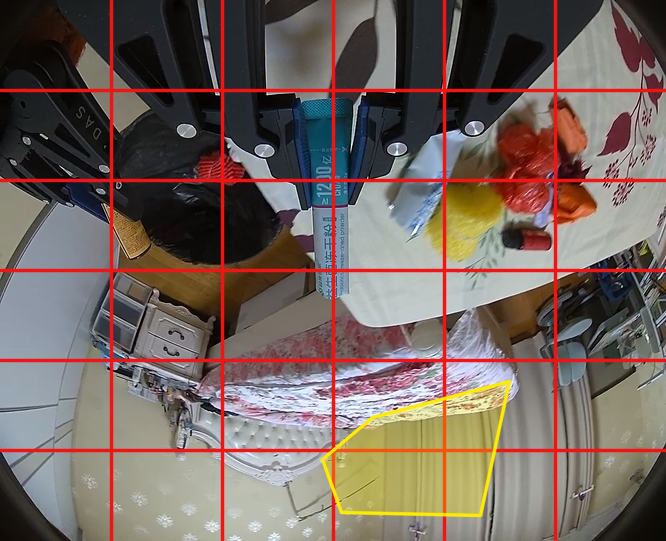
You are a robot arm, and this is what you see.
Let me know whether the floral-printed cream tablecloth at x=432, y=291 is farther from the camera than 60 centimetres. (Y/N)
N

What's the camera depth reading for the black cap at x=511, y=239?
22.2 centimetres

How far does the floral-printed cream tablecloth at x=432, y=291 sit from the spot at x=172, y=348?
172.1 centimetres

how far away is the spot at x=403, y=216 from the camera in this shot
19.7 centimetres

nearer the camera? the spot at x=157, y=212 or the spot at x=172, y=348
The spot at x=157, y=212

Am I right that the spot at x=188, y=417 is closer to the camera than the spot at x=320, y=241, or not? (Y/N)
N

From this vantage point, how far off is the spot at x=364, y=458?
253.5 centimetres

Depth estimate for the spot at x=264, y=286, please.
143.8 centimetres

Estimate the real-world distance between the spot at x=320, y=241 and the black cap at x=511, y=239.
22.3 centimetres

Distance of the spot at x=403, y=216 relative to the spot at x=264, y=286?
133.0 centimetres

